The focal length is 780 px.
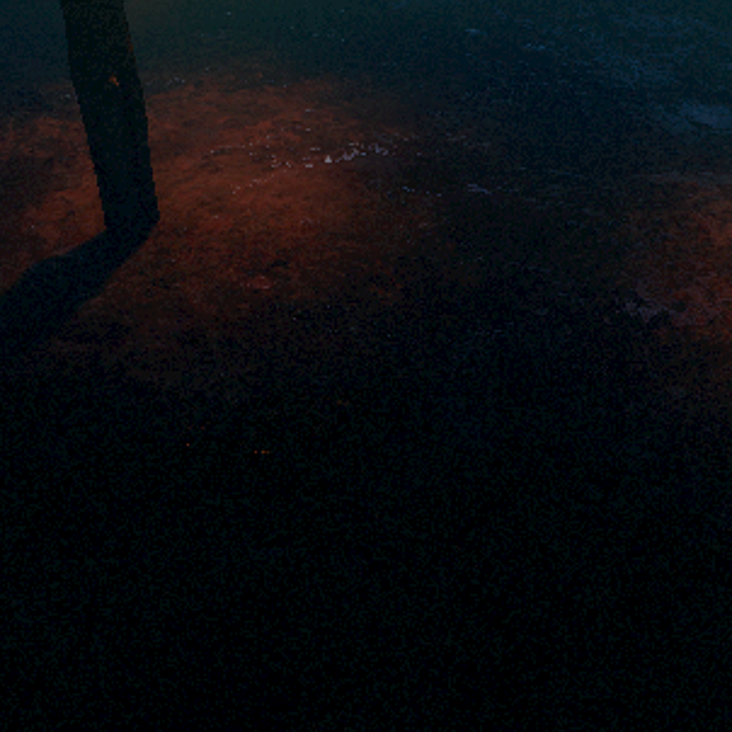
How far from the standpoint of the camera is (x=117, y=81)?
6.65 metres

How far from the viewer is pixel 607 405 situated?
19.2ft

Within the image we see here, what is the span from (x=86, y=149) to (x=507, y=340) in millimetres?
5174

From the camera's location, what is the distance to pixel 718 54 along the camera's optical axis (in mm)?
12268

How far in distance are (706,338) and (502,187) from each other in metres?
2.96

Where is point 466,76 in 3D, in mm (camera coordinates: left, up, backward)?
(-1401, 3871, -10674)

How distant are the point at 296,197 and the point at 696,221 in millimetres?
4085

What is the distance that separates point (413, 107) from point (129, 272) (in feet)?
15.1

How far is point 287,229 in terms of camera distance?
25.0ft

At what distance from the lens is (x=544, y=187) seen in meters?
8.52

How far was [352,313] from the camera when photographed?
662 cm

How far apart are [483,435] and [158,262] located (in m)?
3.44

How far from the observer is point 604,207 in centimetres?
794

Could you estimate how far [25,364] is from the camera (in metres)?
5.87

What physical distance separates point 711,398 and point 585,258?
6.51 ft

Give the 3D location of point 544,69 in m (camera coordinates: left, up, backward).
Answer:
(-2.56, 4.16, -11.11)

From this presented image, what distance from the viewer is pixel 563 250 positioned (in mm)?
7379

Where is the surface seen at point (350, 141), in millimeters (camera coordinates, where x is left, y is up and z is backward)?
(140, 2539, -9109)
